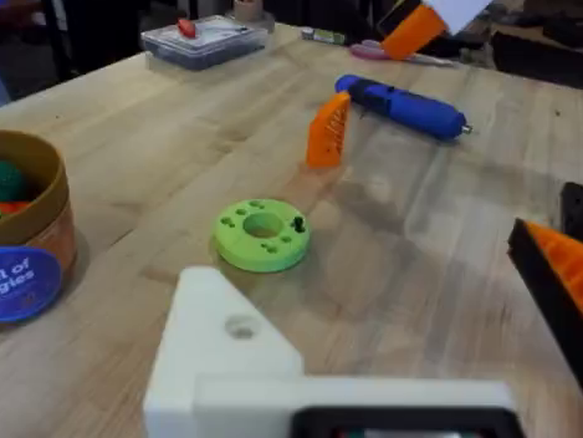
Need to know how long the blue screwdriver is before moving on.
21.1 cm.

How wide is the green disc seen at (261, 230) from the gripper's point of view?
8.5 cm.

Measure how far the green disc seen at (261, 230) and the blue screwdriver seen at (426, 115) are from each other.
31.7 cm.

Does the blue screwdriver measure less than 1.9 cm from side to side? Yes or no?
No.

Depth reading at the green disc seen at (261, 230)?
43.7 cm.

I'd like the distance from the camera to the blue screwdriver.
61.8 cm.

